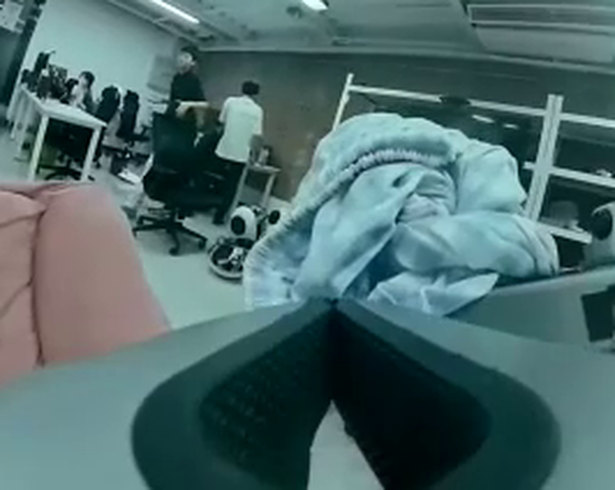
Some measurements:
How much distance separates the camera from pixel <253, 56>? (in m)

4.654 m.

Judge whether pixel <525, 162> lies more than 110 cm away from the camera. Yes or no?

Yes

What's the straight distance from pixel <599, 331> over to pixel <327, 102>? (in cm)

Just about 439.1 cm.

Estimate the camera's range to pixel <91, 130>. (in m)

Looks like 3.077 m.

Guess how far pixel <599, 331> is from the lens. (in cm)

The depth is 11.5 cm.

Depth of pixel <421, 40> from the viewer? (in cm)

332.6 cm or so.

